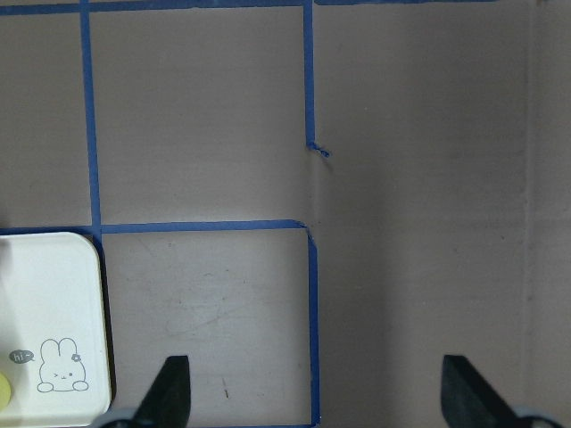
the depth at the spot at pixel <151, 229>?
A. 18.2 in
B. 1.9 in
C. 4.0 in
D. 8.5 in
A.
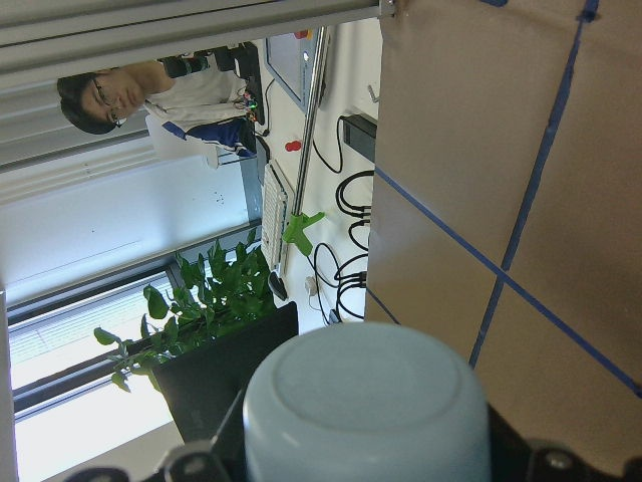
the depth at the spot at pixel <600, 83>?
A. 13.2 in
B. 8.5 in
A.
